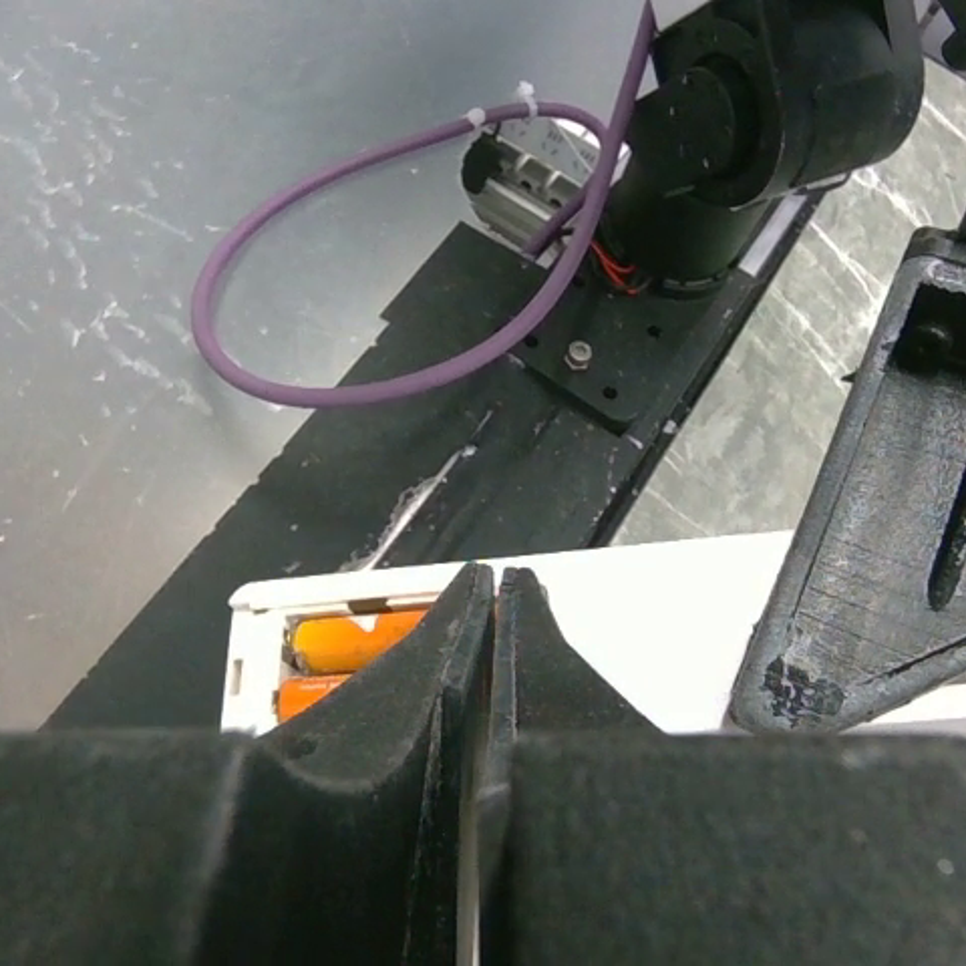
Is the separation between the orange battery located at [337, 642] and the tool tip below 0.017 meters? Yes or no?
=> No
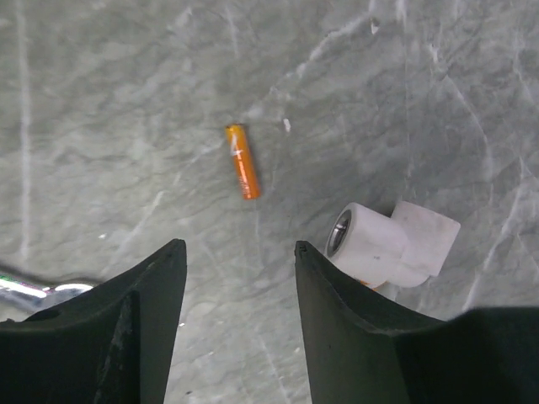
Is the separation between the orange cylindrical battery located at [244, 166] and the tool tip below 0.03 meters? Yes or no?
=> No
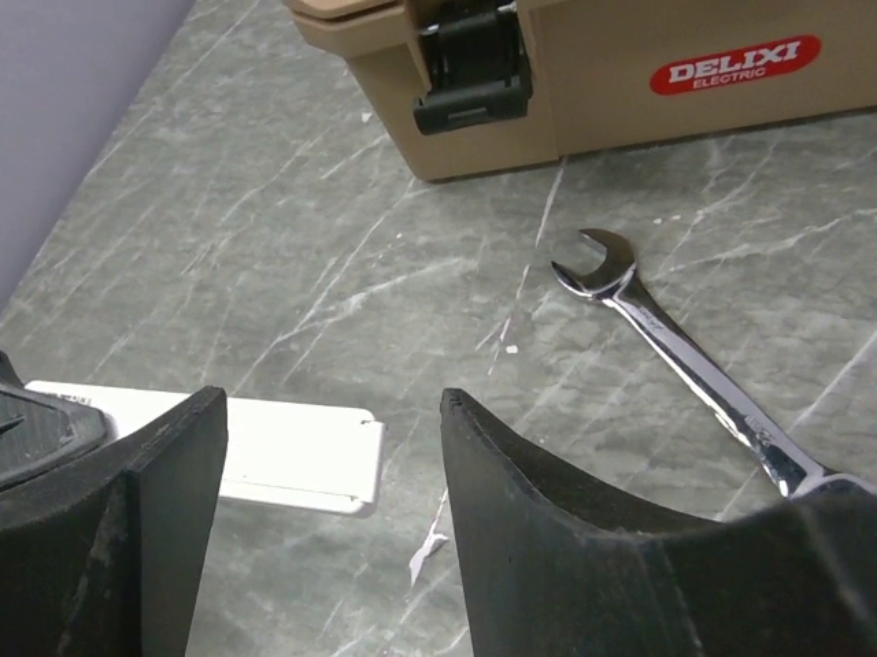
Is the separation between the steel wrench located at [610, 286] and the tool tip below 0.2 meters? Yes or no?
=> No
